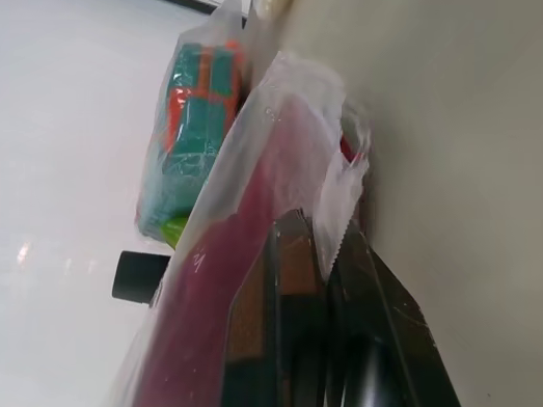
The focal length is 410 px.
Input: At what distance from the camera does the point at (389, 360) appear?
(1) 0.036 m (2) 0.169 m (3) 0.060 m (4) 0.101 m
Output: 3
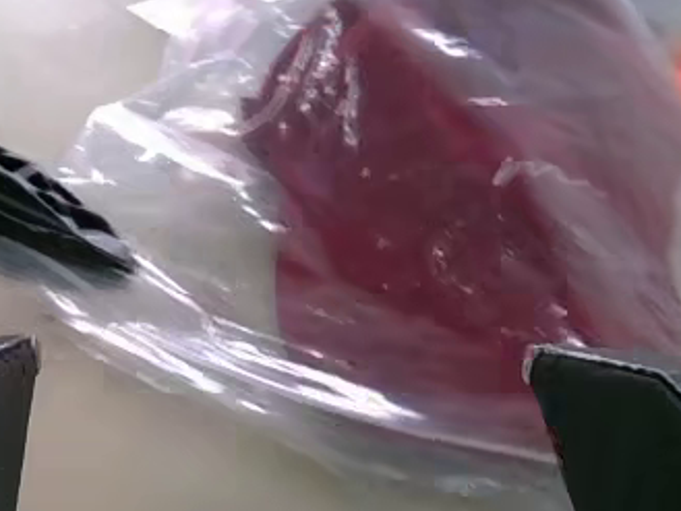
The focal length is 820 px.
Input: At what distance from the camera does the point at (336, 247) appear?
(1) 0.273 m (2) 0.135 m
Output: 1
